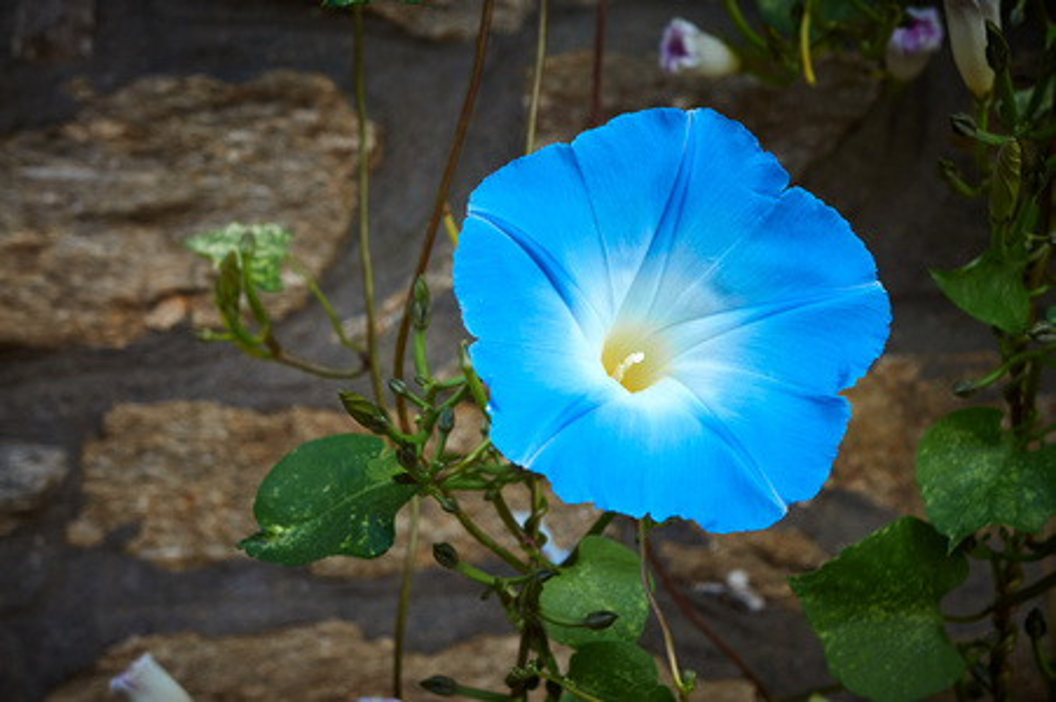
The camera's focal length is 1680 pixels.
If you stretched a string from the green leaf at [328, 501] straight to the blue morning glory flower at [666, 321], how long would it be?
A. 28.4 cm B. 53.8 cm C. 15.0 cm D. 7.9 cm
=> D.
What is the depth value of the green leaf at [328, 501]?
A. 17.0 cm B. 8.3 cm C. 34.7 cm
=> C.
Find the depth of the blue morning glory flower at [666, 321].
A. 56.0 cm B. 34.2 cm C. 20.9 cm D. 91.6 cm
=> B.
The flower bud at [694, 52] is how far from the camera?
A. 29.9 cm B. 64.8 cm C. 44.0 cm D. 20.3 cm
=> C.
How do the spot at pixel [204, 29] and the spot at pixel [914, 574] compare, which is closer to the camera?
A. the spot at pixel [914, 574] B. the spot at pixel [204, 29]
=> A.
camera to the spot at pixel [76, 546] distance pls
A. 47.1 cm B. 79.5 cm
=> A.
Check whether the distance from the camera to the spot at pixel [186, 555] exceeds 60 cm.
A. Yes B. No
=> B.
